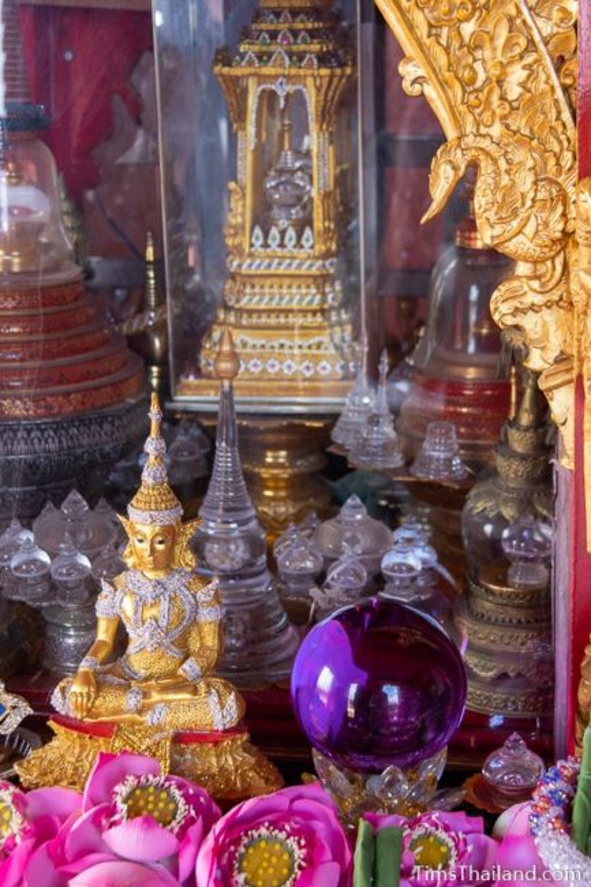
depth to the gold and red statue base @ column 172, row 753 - 1321 mm
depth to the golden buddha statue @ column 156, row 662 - 1333 mm
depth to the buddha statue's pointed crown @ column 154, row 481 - 1313 mm
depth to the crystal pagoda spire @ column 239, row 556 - 1507 mm
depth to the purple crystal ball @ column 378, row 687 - 1272 mm
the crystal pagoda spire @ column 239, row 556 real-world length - 233 mm
